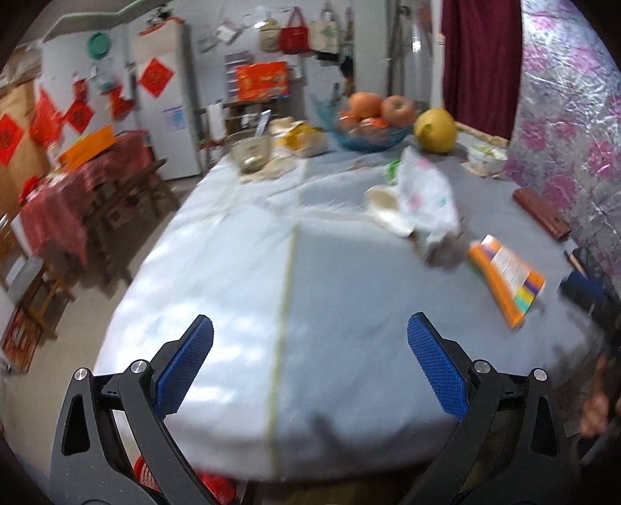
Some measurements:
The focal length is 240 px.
- Depth check: which is nearer the camera, pixel (207, 301) or pixel (302, 241)? Reply in plain English.
- Pixel (207, 301), it seems.
- what is distance of pixel (352, 227) to the camera
Reply in plain English.
- About 31.0 centimeters.
- Camera-to-pixel (264, 243) range? Reply in plain English.
- 29.4 centimeters, roughly.
- In this picture, how far from the camera is pixel (189, 124)? Reply in plain English.
- Close to 189.3 centimeters.
